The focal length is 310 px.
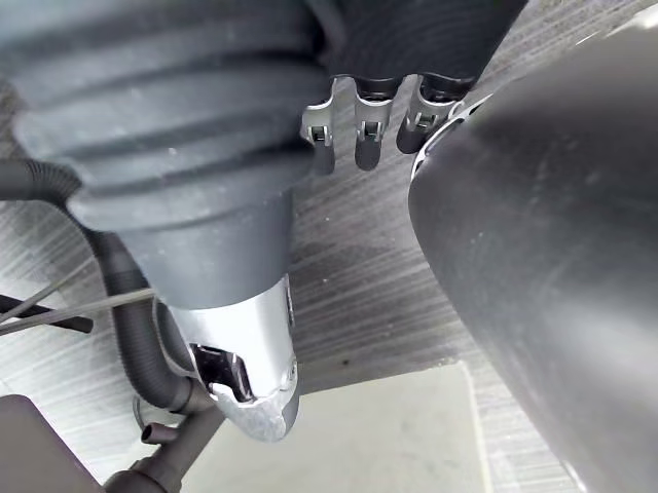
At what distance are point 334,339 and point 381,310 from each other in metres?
0.150

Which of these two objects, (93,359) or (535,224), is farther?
(93,359)

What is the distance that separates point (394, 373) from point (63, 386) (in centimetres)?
121.8

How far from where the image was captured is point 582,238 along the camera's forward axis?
62mm

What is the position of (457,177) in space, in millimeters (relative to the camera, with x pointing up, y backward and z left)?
(27, -101, -44)

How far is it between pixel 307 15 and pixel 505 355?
8.4 cm

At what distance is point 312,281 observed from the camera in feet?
2.456

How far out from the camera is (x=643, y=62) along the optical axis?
0.072 metres

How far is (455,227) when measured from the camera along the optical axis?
95mm

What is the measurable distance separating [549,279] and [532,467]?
965 mm

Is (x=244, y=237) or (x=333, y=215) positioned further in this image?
(x=333, y=215)

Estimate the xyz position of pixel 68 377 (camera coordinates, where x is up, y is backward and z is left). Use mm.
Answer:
(-433, -1111, 915)

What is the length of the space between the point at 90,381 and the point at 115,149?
54.14 inches

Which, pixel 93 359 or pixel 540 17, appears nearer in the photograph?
pixel 540 17

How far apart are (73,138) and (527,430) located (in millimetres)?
948

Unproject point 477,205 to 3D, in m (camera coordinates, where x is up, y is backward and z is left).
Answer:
(0.015, -0.089, -0.045)

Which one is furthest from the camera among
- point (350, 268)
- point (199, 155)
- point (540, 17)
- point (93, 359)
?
point (93, 359)

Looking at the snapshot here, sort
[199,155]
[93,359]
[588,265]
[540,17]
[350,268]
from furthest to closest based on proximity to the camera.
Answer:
[93,359] > [350,268] > [540,17] > [588,265] > [199,155]

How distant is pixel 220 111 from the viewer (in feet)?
0.105

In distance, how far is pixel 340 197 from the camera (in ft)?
2.169

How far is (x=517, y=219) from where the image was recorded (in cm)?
7.6

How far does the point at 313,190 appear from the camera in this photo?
673 millimetres

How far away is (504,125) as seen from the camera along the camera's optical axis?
9.4 cm
